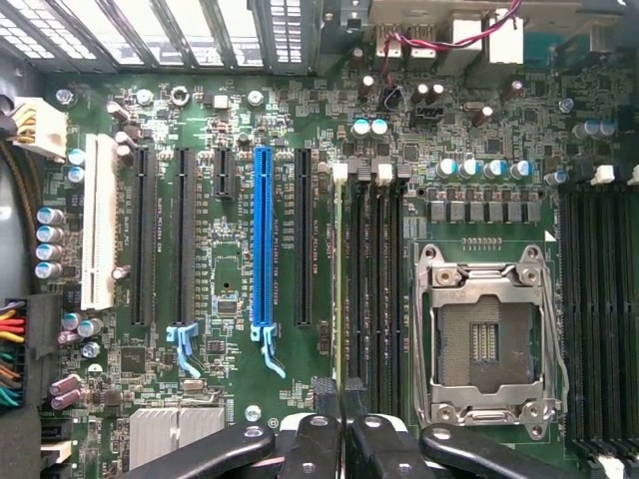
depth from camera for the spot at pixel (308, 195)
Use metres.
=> 0.202 m
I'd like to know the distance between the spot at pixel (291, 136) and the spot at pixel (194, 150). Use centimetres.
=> 5.2 cm
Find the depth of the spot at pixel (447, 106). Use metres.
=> 0.214 m
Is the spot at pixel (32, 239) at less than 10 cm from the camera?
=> no
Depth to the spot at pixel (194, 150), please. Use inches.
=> 8.2 in
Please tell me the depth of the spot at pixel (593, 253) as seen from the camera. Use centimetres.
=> 21.0 cm
